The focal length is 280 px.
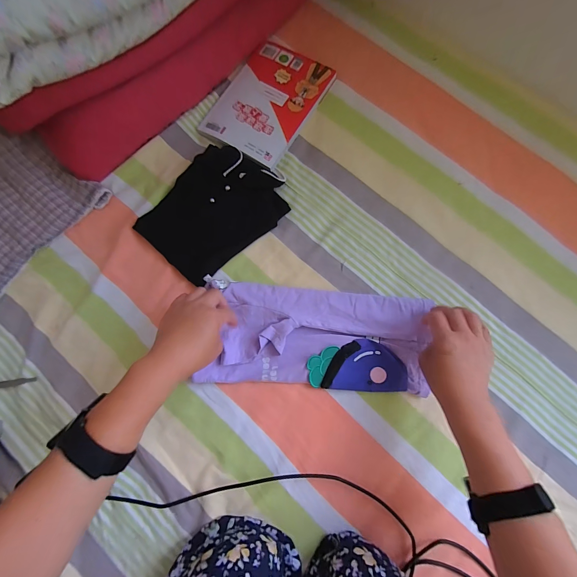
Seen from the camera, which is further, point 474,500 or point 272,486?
point 272,486

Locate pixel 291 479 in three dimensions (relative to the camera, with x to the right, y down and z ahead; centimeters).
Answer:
(0.4, 29.2, 43.0)

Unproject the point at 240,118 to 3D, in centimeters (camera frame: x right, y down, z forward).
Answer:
(-9.2, -32.1, 53.5)

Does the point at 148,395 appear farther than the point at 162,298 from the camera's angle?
No

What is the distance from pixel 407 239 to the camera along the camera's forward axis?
19.63 inches

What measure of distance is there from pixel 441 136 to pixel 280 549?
730mm

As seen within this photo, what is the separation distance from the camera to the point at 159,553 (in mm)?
420

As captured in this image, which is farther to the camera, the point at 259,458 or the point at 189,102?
the point at 189,102

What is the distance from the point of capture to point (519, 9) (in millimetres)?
544

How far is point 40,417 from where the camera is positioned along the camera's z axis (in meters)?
0.444

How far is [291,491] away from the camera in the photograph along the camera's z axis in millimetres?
426

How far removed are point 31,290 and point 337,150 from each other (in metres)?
0.601

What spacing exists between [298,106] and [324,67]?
0.100m

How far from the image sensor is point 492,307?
1.548ft

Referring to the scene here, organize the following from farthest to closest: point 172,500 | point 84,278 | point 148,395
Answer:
point 84,278
point 172,500
point 148,395

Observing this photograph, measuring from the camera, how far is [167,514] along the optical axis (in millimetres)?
428

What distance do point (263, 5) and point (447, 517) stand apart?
915mm

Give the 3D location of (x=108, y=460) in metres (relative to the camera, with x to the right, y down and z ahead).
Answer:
(-0.167, 0.159, 0.262)

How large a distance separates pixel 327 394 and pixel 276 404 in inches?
3.26

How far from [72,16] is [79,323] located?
420mm

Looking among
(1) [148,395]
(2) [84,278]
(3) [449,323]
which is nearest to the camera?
(1) [148,395]

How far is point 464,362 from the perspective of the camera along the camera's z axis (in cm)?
34.8

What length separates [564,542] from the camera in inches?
10.16
